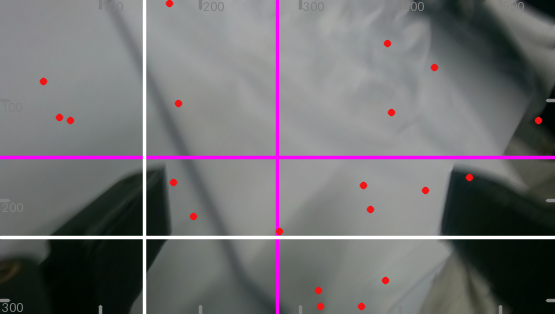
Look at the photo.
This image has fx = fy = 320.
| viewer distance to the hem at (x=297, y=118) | 16 centimeters |
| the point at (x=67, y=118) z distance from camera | 12 centimeters |
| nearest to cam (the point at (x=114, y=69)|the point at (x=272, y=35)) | The point at (x=114, y=69) |
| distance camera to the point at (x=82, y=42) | 13 centimeters |
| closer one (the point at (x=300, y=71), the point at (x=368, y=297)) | The point at (x=368, y=297) |
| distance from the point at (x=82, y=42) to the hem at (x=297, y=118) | 10 centimeters |
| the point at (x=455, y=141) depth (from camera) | 20 centimeters |
